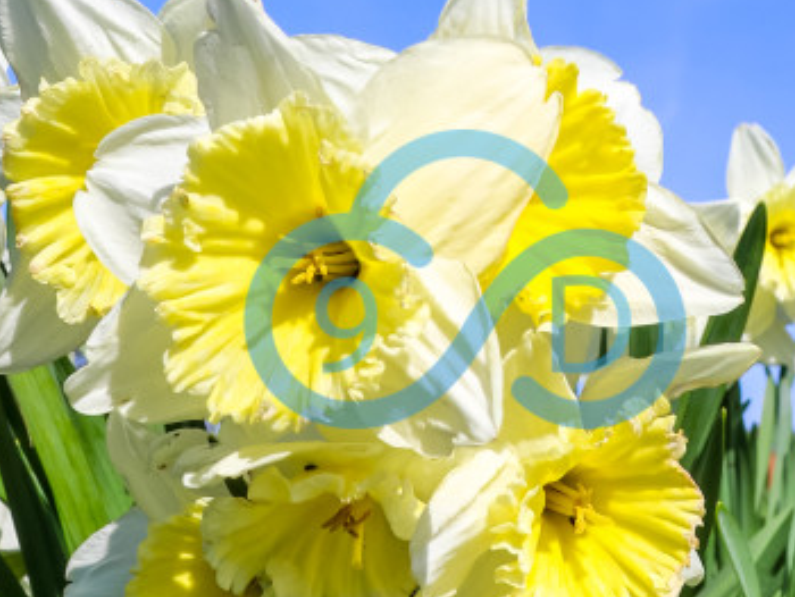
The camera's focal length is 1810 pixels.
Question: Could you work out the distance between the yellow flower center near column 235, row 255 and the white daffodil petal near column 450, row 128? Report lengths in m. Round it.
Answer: approx. 0.04 m

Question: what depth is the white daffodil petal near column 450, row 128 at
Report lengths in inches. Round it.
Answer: approx. 13 in

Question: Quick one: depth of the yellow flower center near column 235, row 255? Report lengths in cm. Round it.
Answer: approx. 32 cm

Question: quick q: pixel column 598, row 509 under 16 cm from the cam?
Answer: no

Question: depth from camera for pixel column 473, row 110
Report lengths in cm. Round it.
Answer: approx. 32 cm

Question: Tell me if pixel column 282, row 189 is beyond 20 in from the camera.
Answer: no

